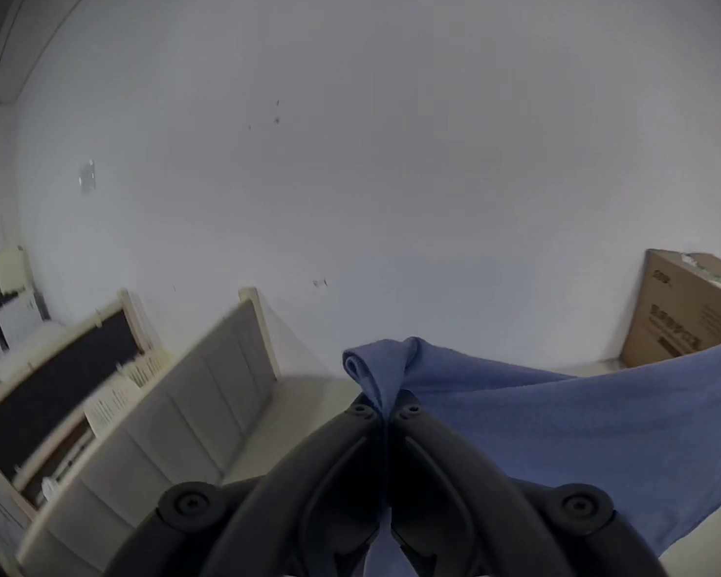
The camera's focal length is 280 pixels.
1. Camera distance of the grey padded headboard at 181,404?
56.8cm, roughly.
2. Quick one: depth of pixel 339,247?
Somewhere near 87.8cm.
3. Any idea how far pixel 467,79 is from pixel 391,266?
It's about 62.9cm.
